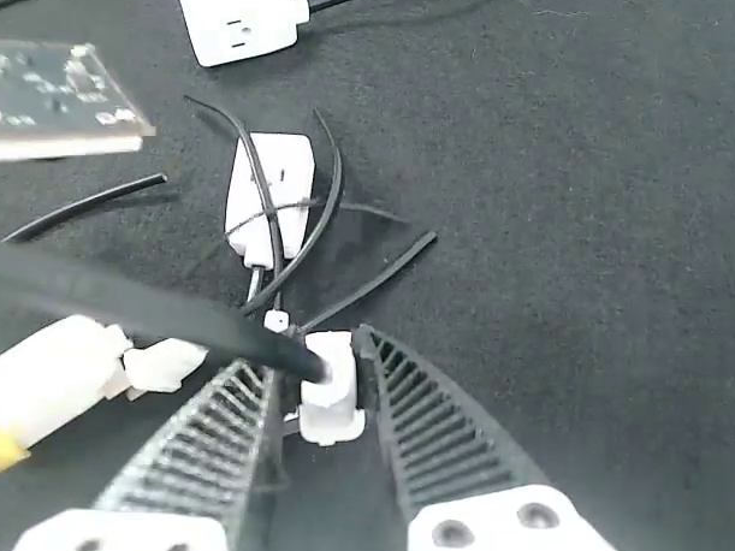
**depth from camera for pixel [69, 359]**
0.191 m.

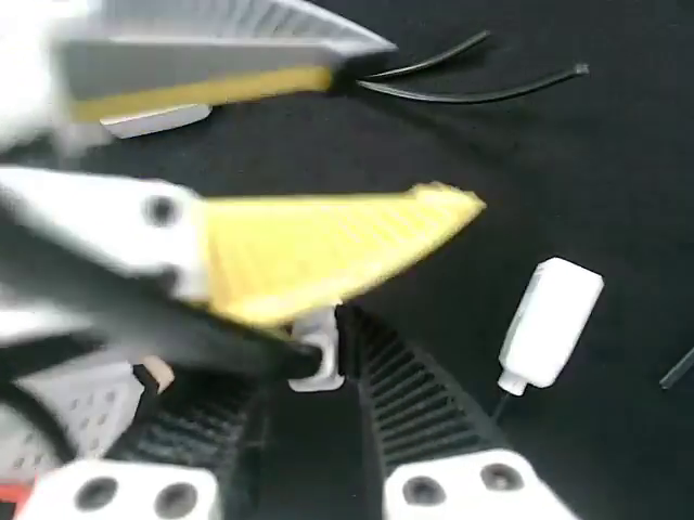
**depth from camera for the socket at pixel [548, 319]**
0.192 m.

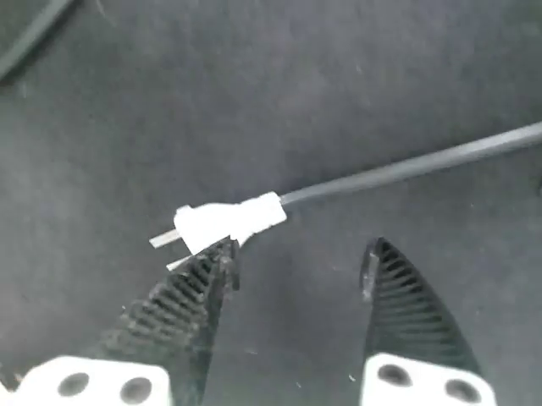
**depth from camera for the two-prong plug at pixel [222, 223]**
0.157 m.

